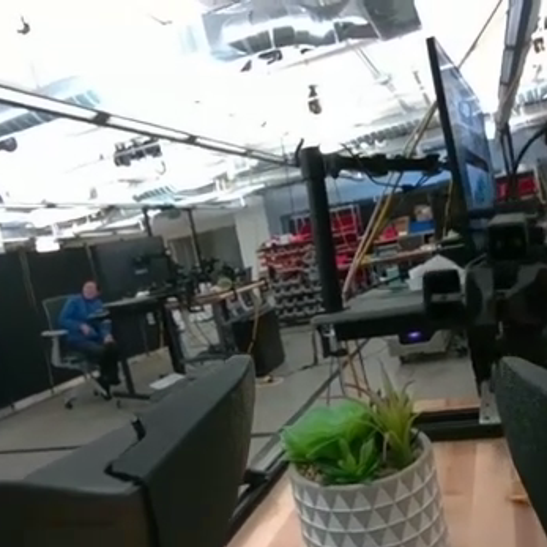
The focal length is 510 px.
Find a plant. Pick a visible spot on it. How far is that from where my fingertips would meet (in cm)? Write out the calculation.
Where the fingertips would meet: pixel (378, 377), depth ≈ 11.0 cm
Plant: pixel (349, 442), depth ≈ 46.6 cm
Forward = object depth − fingertip depth = 46.6 − 11.0 = 35.6 cm
Right of the fingertips ≈ 0.7 cm
Down from the fingertips ≈ 12.1 cm
Total distance = √(forward² + right² + down²) = √(35.6² + 0.7² + 12.1²) = 37.6 cm
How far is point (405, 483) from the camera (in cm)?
42.7
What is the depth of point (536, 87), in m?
5.035
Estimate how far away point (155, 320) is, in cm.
480.7
